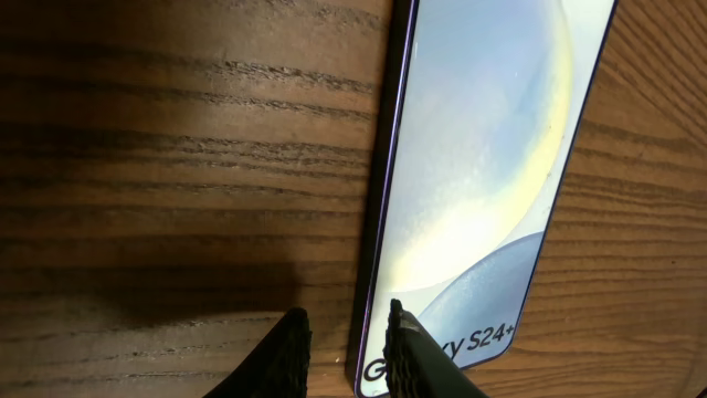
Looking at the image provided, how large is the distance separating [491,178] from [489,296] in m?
0.05

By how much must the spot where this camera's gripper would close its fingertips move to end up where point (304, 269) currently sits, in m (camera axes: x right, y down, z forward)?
(-0.013, -0.014, 0.005)

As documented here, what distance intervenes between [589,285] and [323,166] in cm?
16.8

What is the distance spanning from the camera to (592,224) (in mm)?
165

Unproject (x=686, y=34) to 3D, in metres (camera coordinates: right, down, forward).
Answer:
(0.139, -0.069, 0.149)

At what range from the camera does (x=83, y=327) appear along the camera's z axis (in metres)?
0.08

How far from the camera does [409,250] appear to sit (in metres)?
0.11

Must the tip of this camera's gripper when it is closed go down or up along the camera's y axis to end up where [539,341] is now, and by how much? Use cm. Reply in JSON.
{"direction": "down", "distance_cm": 3.7}

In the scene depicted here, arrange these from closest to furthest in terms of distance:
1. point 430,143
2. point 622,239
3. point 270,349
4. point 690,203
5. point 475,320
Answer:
point 270,349
point 430,143
point 475,320
point 622,239
point 690,203

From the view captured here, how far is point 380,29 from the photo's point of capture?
0.288ft

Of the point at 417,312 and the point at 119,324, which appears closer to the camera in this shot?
the point at 119,324

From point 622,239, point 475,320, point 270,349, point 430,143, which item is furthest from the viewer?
point 622,239

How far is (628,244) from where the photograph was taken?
0.19m

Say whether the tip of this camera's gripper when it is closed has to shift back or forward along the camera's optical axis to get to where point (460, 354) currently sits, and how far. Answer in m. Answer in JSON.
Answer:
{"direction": "forward", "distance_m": 0.040}

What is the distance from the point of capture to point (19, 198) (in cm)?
6.6

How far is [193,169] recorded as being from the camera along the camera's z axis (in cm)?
7.9

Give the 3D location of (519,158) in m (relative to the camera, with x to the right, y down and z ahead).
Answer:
(0.052, -0.013, 0.113)

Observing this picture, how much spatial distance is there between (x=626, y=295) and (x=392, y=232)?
0.19m

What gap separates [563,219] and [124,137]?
160mm

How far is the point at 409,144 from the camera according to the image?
0.310ft

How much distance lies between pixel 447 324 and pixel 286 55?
101 millimetres

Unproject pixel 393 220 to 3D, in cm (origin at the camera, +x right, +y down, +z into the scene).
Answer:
(1.1, 0.6, 10.1)

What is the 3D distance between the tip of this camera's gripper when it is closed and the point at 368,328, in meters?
0.02

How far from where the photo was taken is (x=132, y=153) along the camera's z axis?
72 millimetres

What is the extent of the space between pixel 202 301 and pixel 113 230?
0.089 feet

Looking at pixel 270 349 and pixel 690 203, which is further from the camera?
pixel 690 203
